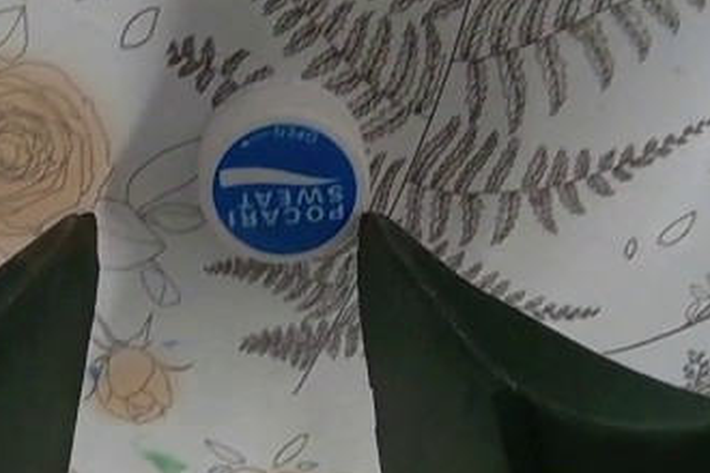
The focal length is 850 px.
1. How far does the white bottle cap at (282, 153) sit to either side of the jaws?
Right 0.4 inches
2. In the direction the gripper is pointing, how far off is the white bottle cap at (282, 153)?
0.2 inches
